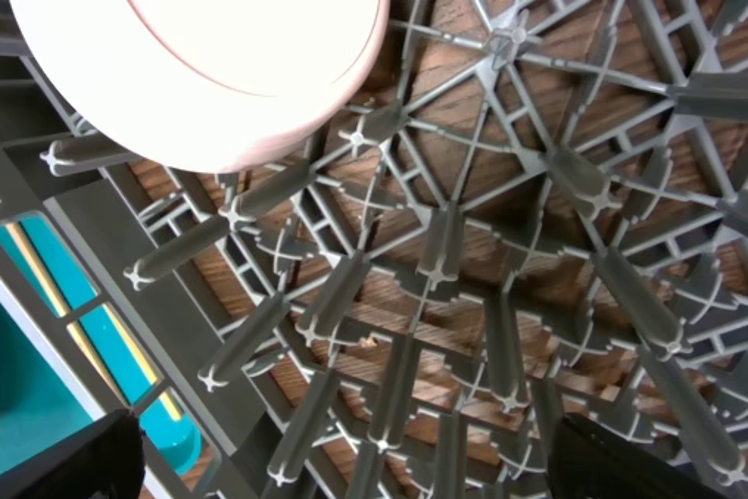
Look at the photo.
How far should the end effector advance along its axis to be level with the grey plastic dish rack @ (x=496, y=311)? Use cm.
12.2
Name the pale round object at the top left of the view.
A pale pinkish-white dish
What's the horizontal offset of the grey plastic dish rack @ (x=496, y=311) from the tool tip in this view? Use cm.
right by 7.0
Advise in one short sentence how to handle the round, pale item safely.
Grip it gently by the rim and lift it clear of the prongs without knocking it.
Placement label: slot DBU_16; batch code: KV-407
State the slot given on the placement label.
DBU_16
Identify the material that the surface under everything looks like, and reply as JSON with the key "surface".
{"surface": "wood"}
